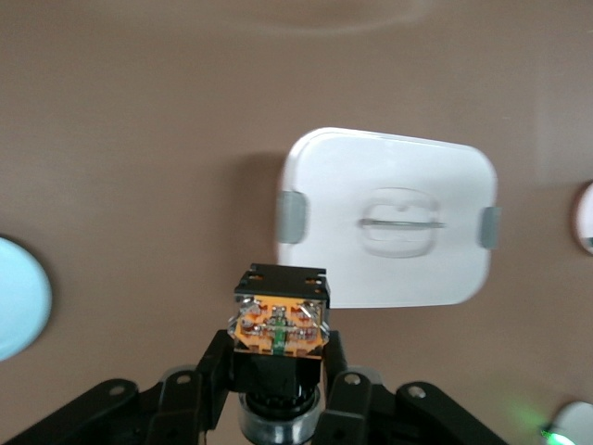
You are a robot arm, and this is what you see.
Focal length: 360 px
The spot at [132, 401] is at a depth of 10.7 cm.
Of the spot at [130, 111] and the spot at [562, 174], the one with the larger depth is the spot at [562, 174].
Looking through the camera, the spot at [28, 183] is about 50.1 cm away.
